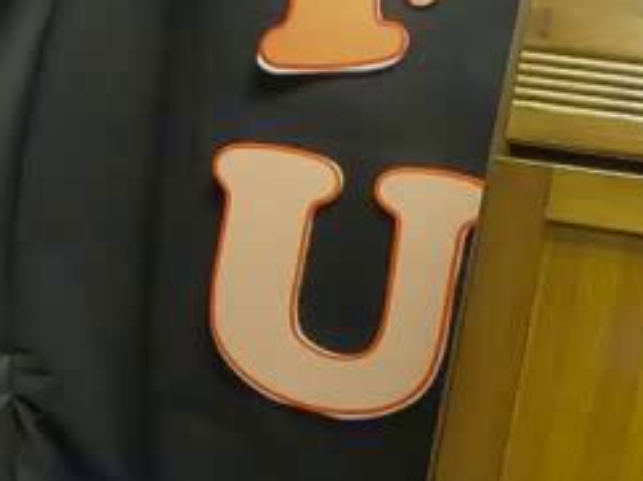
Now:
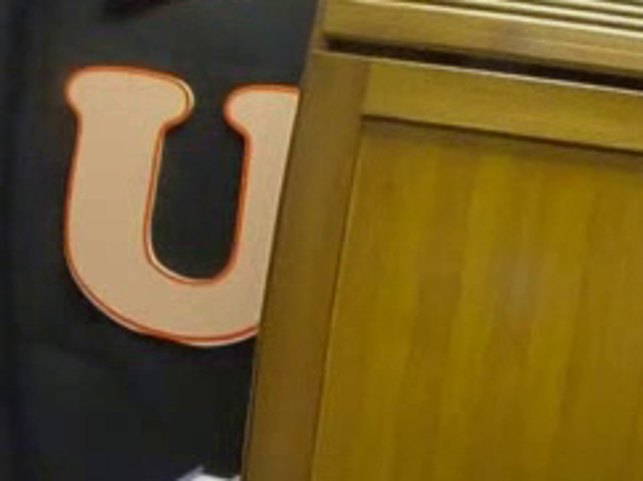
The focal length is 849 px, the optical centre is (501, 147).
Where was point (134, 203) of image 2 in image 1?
[281, 277]
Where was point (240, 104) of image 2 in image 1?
[391, 186]
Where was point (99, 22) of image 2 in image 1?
[247, 99]
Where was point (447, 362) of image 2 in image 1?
[622, 458]
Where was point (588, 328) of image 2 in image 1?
out of view
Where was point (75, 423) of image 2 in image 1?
out of view
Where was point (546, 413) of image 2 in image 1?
out of view
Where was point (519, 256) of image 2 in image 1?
out of view
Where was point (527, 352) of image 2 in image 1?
out of view
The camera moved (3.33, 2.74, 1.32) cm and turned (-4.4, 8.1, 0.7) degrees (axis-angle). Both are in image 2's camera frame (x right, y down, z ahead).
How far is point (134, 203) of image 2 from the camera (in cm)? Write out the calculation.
In image 1: (281, 277)
Lens distortion: too large to triangulate
Depth ~ 85.1 cm
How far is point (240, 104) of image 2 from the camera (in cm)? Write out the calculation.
In image 1: (391, 186)
Lens distortion: too large to triangulate
Depth ~ 87.7 cm
